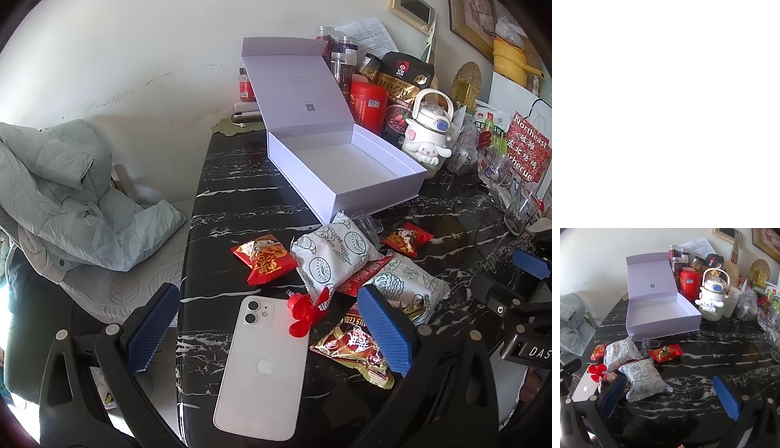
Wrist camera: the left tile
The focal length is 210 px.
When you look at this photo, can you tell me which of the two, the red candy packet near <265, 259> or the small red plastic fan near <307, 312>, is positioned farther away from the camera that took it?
The red candy packet.
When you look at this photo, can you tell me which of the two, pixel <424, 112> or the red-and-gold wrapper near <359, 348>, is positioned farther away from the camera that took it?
Pixel <424, 112>.
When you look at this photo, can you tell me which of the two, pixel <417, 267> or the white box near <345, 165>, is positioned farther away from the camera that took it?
The white box near <345, 165>.
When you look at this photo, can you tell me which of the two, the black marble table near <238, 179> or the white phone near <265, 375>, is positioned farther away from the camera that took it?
The black marble table.
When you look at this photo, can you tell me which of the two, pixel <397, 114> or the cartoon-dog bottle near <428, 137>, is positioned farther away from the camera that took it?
Pixel <397, 114>.
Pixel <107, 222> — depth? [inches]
Approx. 22.5 inches.
